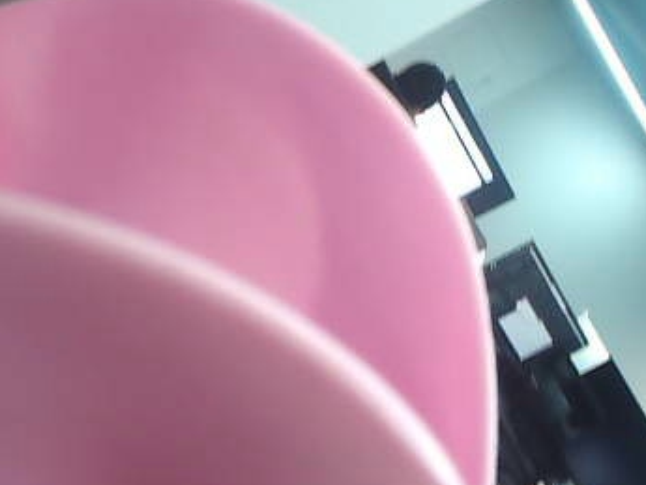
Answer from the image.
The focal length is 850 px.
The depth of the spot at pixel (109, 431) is 79 millimeters.
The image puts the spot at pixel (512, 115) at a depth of 4642 millimeters.
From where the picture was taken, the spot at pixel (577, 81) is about 4606 millimeters away.
